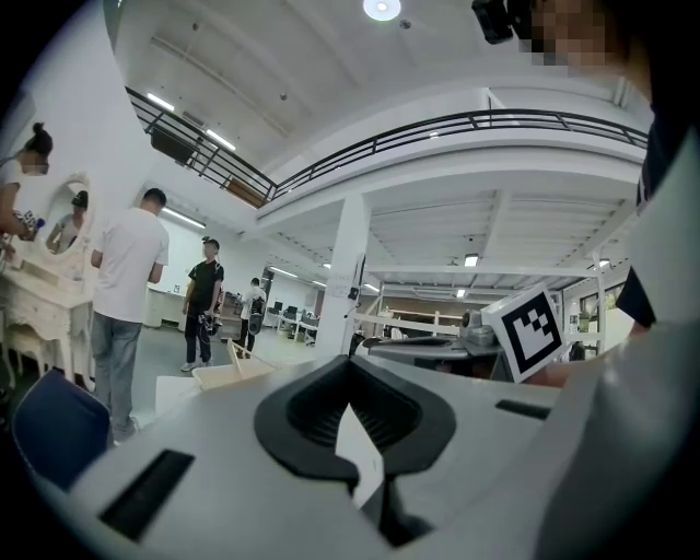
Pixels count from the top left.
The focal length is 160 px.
Question: For this image, is the spot at pixel column 361, row 252 less than 4 m away from the camera? Answer yes or no.
Answer: yes

Question: Which is closest to the camera between the spot at pixel column 447, row 255 and the spot at pixel column 429, row 149?
Answer: the spot at pixel column 429, row 149

Question: The spot at pixel column 429, row 149 from the spot at pixel column 214, row 187, distance, in metres?
Answer: 3.40 m

